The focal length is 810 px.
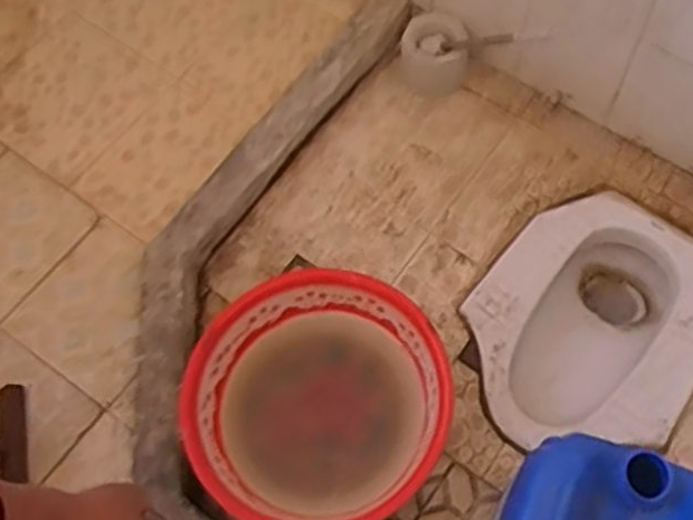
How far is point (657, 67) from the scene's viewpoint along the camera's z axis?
1262 mm

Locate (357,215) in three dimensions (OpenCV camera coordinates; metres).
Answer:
(0.020, -0.079, 1.421)

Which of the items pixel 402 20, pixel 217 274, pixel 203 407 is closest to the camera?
pixel 203 407

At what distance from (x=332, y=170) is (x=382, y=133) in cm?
12.6

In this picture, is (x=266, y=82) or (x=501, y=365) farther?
(x=266, y=82)

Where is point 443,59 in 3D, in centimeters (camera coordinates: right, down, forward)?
(18.0, -37.3, 147.2)

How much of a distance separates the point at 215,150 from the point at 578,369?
74.8cm

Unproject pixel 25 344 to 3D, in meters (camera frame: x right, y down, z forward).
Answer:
(-0.509, 0.132, 1.347)

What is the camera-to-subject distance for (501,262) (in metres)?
1.356

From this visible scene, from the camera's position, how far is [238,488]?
46.46 inches

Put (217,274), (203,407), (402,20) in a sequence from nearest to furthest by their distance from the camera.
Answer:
(203,407)
(217,274)
(402,20)

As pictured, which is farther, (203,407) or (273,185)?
(273,185)

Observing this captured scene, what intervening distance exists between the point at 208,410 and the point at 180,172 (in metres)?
0.467

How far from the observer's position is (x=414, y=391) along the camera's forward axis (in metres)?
1.222

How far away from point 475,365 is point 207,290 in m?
0.459

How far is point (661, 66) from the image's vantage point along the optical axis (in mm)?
1257

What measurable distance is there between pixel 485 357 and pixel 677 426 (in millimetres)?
312

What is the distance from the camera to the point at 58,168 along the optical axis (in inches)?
58.90

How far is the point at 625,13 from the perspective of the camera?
120.8 centimetres

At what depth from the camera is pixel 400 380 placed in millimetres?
1228

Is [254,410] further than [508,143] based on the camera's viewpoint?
No

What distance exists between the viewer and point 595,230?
1.344m

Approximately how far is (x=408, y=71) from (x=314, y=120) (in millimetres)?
207
